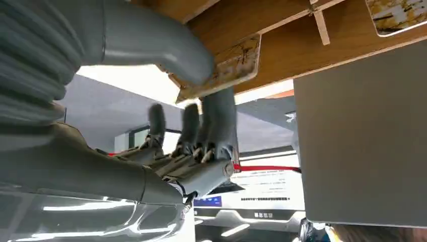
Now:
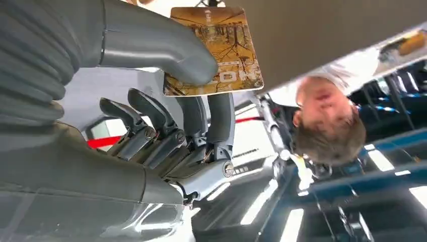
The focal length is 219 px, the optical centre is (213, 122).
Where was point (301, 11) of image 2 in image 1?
[397, 131]
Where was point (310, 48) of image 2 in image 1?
[403, 190]
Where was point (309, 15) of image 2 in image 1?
[409, 141]
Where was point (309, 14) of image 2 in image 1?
[410, 140]
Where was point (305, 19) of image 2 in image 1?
[402, 144]
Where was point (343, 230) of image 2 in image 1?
out of view
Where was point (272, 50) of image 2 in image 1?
[343, 167]
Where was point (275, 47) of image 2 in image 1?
[348, 165]
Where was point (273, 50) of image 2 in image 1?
[345, 169]
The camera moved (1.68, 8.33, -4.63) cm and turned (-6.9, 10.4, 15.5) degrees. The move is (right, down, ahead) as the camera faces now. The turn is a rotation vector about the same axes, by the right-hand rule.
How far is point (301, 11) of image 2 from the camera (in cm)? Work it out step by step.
Match in image 1: (397, 131)
Lens distortion: small
Without the rotation = (397, 131) rotated by (6.9, -10.4, -15.5) degrees = (333, 66)
Disparity in y = 66 − 11 = 55 px
Pixels from centre = 66 − 122 = -56 px
Depth = (focal length × move down − pixels from centre × move ahead) / disparity = (219 × 8.33 − (-56) × (-4.63)) / 55 = (1824.27 − 259.28) / 55 = 1564.99 / 55 = 28.5 cm
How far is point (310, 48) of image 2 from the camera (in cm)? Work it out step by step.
Match in image 1: (403, 190)
Lens distortion: small
Without the rotation = (403, 190) rotated by (6.9, -10.4, -15.5) degrees = (346, 115)
Disparity in y = 115 − 48 = 67 px
Pixels from centre = 115 − 122 = -7 px
Depth = (focal length × move down − pixels from centre × move ahead) / disparity = (219 × 8.33 − (-7) × (-4.63)) / 67 = (1824.27 − 32.41) / 67 = 1791.86 / 67 = 26.7 cm
